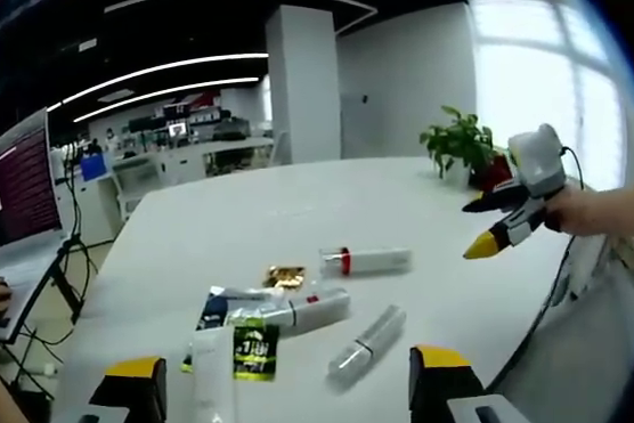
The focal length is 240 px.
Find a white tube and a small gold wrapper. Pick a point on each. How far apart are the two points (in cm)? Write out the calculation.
White tube: at (213, 399), depth ≈ 20.1 cm
Small gold wrapper: at (282, 276), depth ≈ 41.0 cm
Difference in the image plane ≈ 12.2 cm
Depth difference = 41.0 - 20.1 = 20.9 cm
Straight-line distance = √(difference in the image plane² + depth difference²) = √(12.2² + 20.9²) = 24.2 cm
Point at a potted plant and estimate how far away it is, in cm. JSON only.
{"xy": [460, 145], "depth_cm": 73.0}
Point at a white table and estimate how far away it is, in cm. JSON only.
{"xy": [254, 213], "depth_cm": 67.0}
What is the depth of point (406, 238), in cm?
49.2
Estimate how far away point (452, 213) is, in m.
0.596
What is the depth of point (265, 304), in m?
0.348
